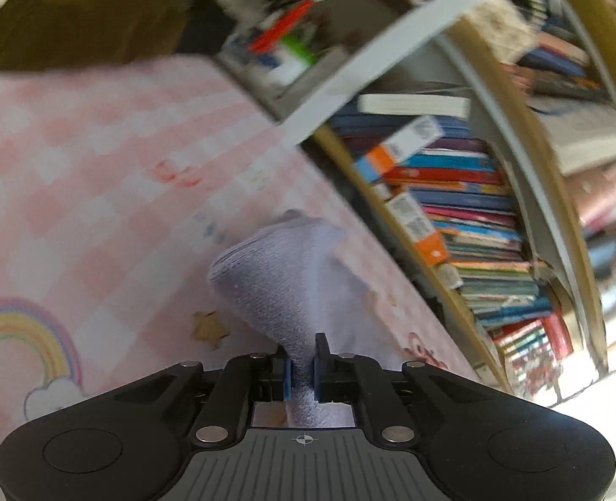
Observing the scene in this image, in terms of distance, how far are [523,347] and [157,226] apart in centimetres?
83.0

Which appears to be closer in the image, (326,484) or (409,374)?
(326,484)

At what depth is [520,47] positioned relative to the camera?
0.317 metres

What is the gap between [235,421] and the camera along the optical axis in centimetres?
6.2

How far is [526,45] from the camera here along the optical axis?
312 millimetres

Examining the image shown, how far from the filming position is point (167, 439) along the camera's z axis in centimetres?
5.3

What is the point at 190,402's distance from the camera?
7.5 cm

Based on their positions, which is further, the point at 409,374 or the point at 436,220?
the point at 436,220

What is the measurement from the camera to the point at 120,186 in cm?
18.6

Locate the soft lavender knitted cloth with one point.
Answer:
(275, 277)

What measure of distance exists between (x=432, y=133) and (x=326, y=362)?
431 mm

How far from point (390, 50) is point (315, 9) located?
0.284m

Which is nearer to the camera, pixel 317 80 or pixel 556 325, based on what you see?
pixel 317 80

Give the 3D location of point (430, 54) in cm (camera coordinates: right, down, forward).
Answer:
(26.9, -43.6, 56.9)

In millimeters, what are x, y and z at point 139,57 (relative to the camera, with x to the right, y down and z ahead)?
(-171, -199, 246)

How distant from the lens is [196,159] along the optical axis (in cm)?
26.6

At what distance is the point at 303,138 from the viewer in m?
0.462

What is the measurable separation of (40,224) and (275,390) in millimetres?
154
